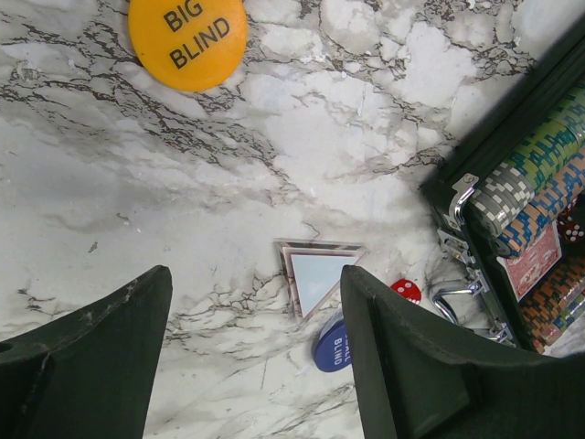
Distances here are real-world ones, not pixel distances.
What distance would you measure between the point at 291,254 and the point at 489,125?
15.9cm

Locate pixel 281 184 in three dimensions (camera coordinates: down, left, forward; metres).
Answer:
(-0.019, 0.006, 0.217)

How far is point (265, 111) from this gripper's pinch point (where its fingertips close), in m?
0.086

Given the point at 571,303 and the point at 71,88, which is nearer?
the point at 71,88

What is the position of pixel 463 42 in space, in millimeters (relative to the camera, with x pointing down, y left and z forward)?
(-105, -101, 238)

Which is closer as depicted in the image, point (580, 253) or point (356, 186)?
point (356, 186)

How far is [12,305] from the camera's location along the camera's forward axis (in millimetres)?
173

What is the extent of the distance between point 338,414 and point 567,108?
0.298 m

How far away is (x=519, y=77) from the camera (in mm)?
276

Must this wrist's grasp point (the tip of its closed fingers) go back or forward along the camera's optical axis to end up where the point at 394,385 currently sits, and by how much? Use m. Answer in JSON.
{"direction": "back", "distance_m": 0.060}

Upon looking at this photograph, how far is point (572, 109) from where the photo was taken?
255 mm

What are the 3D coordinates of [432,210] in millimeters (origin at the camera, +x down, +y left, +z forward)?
(-6, -96, 276)

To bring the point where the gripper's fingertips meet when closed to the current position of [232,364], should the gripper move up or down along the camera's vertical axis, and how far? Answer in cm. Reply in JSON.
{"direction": "down", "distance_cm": 7.6}

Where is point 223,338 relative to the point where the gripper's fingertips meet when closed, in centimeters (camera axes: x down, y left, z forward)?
(5.5, 3.0, 9.8)

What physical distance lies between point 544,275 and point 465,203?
18.8cm

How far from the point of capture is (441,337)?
81mm

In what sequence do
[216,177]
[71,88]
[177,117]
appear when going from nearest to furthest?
1. [71,88]
2. [177,117]
3. [216,177]

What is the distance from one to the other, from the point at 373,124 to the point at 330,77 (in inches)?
1.68

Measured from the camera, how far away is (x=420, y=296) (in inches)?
12.05

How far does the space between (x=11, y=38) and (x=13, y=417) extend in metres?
0.134

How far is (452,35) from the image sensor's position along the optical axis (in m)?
0.231

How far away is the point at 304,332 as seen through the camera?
0.282m

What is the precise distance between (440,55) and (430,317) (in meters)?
0.189

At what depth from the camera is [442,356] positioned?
0.067 metres

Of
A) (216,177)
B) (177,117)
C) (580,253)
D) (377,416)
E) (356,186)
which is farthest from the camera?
(580,253)

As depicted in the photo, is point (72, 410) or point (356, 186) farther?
point (356, 186)

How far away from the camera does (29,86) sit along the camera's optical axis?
0.142 metres
